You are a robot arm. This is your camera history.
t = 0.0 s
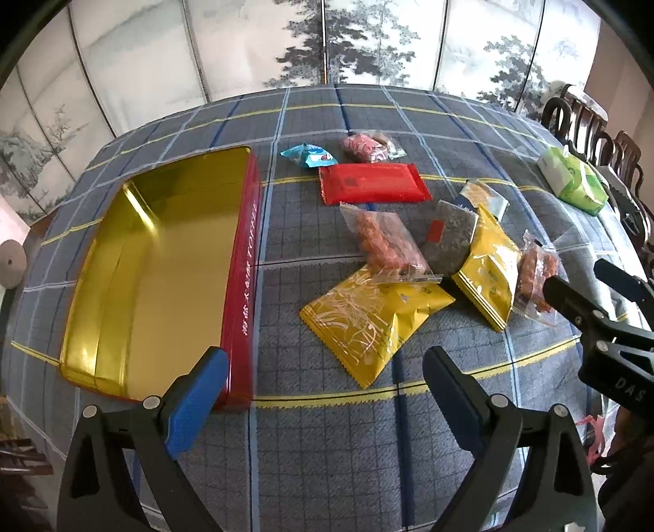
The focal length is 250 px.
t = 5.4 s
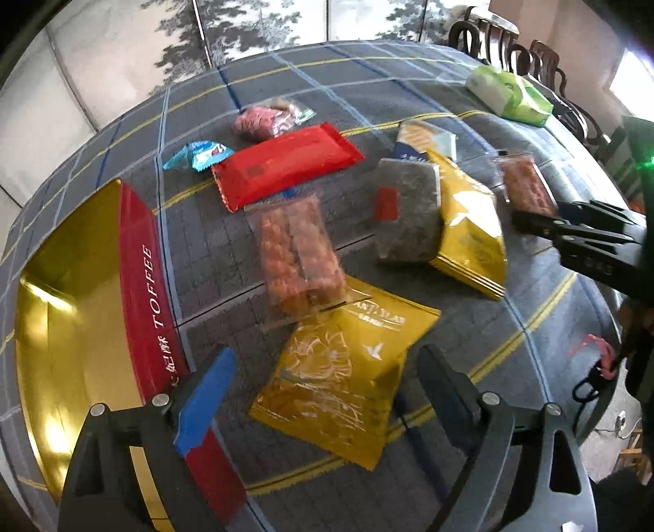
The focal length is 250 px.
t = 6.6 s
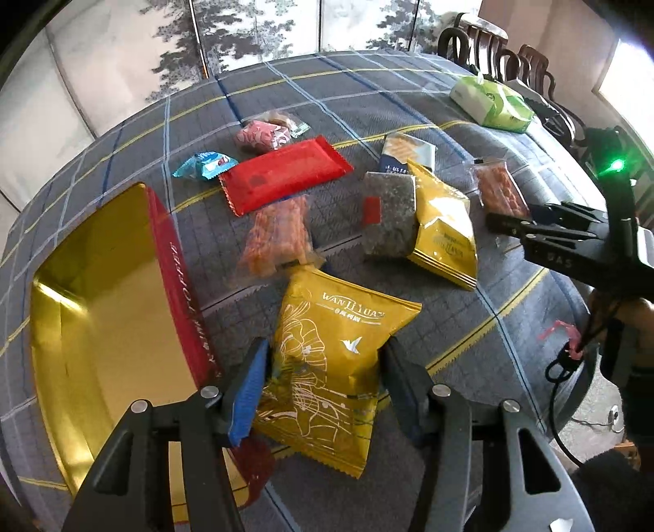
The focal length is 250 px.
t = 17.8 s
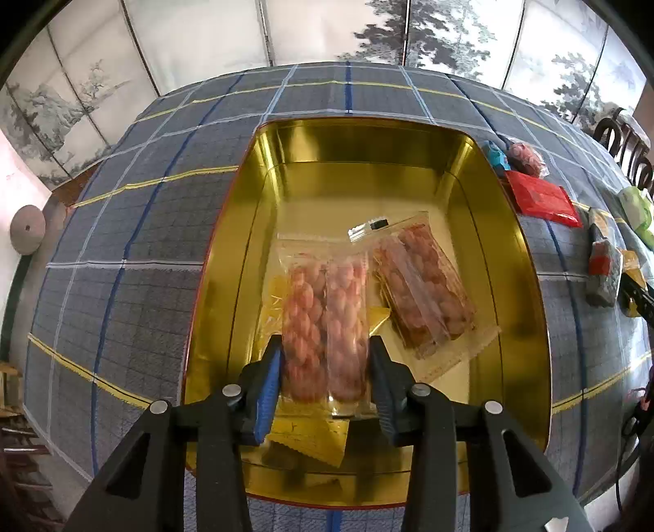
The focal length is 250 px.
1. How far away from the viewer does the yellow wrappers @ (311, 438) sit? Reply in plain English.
In camera coordinates, the yellow wrappers @ (311, 438) has a depth of 4.5 inches.
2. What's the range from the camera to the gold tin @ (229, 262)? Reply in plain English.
The distance between the lens and the gold tin @ (229, 262) is 5.6 inches.
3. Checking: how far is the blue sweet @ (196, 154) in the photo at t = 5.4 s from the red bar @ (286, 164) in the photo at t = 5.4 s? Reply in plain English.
Straight-line distance, the blue sweet @ (196, 154) in the photo at t = 5.4 s to the red bar @ (286, 164) in the photo at t = 5.4 s: 3.0 inches.
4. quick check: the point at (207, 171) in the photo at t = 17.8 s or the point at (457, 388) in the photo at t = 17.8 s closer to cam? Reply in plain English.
In the comparison between the point at (207, 171) in the photo at t = 17.8 s and the point at (457, 388) in the photo at t = 17.8 s, the closer to the camera is the point at (457, 388) in the photo at t = 17.8 s.
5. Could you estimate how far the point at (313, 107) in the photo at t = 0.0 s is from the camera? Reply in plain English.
From where the picture was taken, the point at (313, 107) in the photo at t = 0.0 s is about 14.4 inches away.
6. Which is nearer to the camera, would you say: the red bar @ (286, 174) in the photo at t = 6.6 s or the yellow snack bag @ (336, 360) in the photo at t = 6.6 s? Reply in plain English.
In the depth comparison of the red bar @ (286, 174) in the photo at t = 6.6 s and the yellow snack bag @ (336, 360) in the photo at t = 6.6 s, the closer one is the yellow snack bag.
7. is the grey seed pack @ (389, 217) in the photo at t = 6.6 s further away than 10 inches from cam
Nope
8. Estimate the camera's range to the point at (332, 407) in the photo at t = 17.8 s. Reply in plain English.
The estimated depth of the point at (332, 407) in the photo at t = 17.8 s from the camera is 3.8 inches.
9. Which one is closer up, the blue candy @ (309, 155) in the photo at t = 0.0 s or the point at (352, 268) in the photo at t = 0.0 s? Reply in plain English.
Between the blue candy @ (309, 155) in the photo at t = 0.0 s and the point at (352, 268) in the photo at t = 0.0 s, the one closer to the camera is the point at (352, 268) in the photo at t = 0.0 s.
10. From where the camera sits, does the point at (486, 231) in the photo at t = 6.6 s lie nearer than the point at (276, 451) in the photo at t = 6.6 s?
Nope
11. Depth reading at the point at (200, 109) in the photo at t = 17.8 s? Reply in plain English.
From where the picture was taken, the point at (200, 109) in the photo at t = 17.8 s is about 12.0 inches away.
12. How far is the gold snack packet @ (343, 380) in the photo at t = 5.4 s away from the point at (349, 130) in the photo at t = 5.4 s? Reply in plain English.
Going straight from the gold snack packet @ (343, 380) in the photo at t = 5.4 s to the point at (349, 130) in the photo at t = 5.4 s covers 8.3 inches.
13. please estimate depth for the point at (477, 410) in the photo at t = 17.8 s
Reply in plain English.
The point at (477, 410) in the photo at t = 17.8 s sits 2.5 inches from the camera.
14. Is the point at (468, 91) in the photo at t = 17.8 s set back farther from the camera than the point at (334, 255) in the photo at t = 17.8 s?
Yep
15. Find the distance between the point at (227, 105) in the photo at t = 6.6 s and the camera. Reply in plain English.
The distance between the lens and the point at (227, 105) in the photo at t = 6.6 s is 11.1 inches.
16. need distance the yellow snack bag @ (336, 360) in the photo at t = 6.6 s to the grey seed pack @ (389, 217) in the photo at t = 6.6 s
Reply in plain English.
The straight-line distance between the yellow snack bag @ (336, 360) in the photo at t = 6.6 s and the grey seed pack @ (389, 217) in the photo at t = 6.6 s is 4.0 inches.
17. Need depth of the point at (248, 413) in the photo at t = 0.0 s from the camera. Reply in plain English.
The point at (248, 413) in the photo at t = 0.0 s has a depth from the camera of 5.9 inches.
